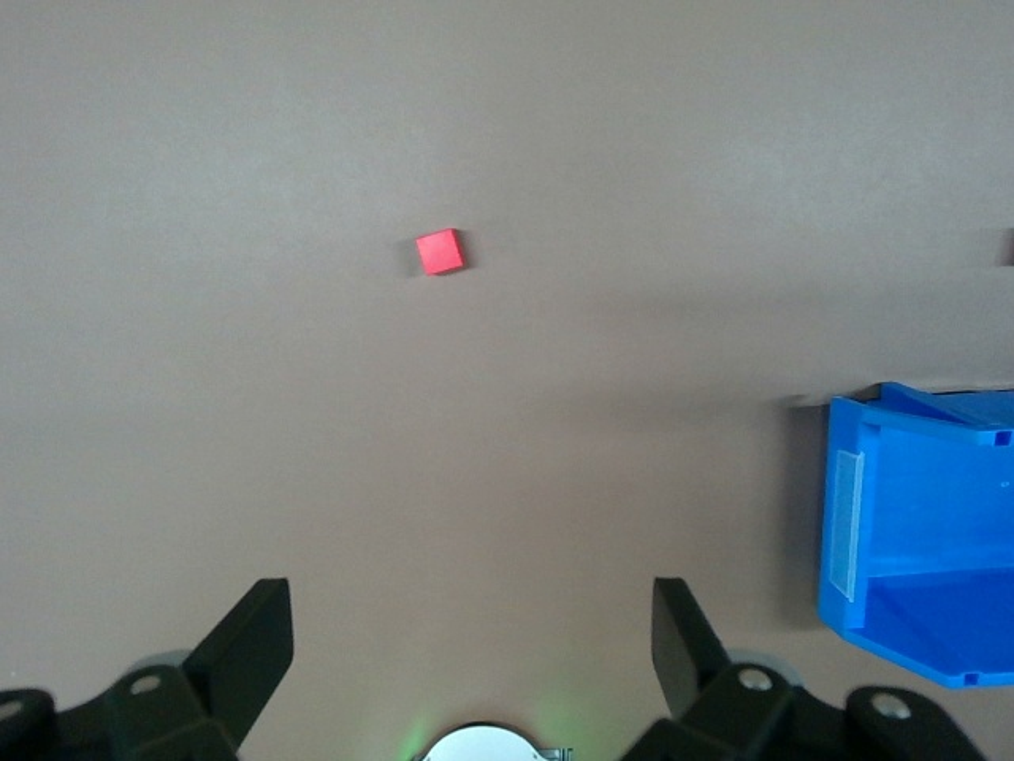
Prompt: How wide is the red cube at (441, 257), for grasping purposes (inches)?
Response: 1.5 inches

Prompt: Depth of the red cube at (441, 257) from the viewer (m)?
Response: 0.559 meters

